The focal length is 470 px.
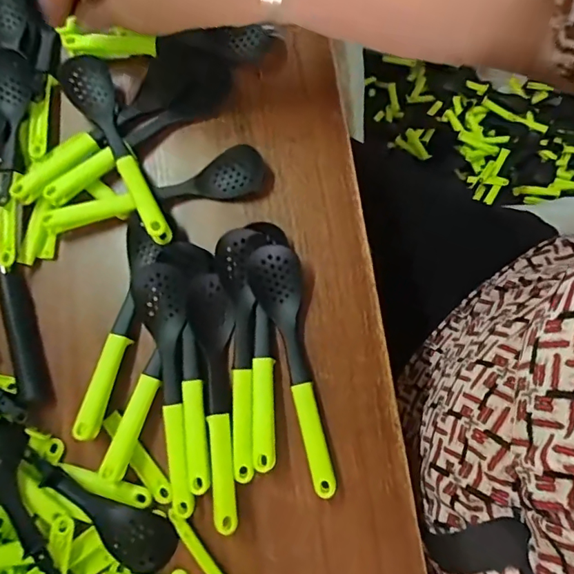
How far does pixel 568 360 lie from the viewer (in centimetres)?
22.0

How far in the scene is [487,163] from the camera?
0.988 m

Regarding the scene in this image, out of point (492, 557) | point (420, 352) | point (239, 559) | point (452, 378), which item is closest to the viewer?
point (492, 557)

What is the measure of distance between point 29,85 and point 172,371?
27.0 cm

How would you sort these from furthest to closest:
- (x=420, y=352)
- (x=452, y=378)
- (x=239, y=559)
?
(x=420, y=352), (x=452, y=378), (x=239, y=559)

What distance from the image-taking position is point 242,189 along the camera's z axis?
37.2 centimetres

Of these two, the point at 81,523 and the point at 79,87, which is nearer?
the point at 81,523

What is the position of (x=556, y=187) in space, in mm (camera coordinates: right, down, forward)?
(573, -212, 992)

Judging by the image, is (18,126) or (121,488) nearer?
(121,488)

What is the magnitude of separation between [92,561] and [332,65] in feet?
1.379

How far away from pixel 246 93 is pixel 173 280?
0.171 m

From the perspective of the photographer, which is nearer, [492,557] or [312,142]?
[492,557]

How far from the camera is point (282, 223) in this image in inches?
14.43

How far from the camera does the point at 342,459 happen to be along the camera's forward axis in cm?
32.6

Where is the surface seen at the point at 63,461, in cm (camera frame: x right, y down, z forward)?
(-16.6, 12.9, 34.5)

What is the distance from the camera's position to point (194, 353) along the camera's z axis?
0.341 m

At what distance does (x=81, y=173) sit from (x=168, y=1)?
149 millimetres

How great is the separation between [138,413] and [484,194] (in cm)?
84.5

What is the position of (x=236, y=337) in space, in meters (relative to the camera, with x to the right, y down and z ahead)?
(-0.037, 0.037, 0.339)

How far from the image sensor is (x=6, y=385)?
1.168 feet

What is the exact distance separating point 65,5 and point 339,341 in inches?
11.72

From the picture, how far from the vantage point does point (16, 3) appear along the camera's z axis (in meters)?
0.401

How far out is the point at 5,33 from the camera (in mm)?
404
